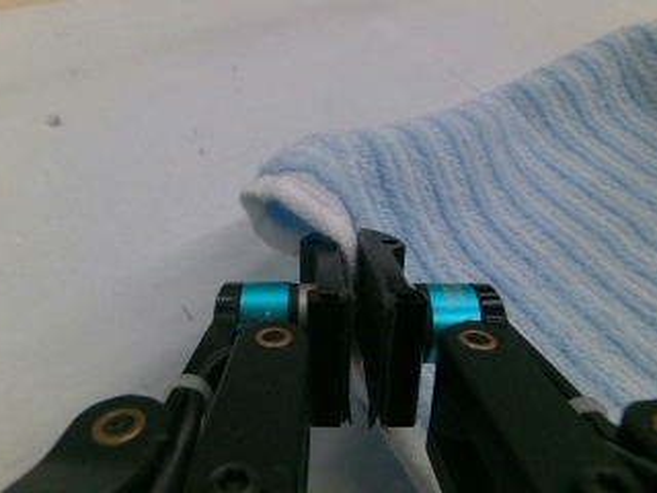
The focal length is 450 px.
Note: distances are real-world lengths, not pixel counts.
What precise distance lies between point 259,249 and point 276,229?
0.085 feet

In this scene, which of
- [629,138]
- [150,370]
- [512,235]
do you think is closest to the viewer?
[150,370]

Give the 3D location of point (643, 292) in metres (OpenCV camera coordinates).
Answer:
(0.111, 0.016, 0.162)

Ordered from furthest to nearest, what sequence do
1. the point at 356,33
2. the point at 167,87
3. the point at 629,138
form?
the point at 356,33 → the point at 629,138 → the point at 167,87

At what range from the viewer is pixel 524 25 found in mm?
302

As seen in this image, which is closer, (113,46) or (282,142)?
(282,142)

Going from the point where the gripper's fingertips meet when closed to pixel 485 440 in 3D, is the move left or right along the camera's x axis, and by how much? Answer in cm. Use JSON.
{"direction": "right", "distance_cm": 1.7}

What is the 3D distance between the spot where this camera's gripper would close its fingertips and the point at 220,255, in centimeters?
4.9

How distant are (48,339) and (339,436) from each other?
0.271ft

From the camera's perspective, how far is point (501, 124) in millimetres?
196

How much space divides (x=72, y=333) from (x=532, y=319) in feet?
0.45

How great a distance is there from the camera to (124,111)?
17.8cm

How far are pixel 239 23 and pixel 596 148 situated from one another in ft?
0.62

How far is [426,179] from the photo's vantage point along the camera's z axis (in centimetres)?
16.7

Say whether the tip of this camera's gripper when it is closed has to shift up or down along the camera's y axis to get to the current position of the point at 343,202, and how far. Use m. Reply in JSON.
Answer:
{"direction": "up", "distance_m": 0.021}

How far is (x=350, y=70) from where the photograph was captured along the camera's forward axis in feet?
0.75

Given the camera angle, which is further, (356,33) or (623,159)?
(356,33)

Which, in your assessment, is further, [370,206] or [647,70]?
[647,70]

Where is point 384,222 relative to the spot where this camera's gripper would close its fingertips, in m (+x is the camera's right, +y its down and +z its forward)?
(0.016, -0.016, 0.039)

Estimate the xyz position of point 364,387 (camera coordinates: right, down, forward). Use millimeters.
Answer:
(8, 30, 97)

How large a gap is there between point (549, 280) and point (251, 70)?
0.519ft

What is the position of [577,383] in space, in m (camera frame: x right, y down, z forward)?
(0.066, 0.036, 0.122)

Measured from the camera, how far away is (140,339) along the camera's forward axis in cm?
12.2

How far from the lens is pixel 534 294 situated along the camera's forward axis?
0.15 metres

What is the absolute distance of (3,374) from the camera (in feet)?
0.36

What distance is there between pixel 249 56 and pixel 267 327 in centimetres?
18.5

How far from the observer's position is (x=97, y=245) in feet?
0.45
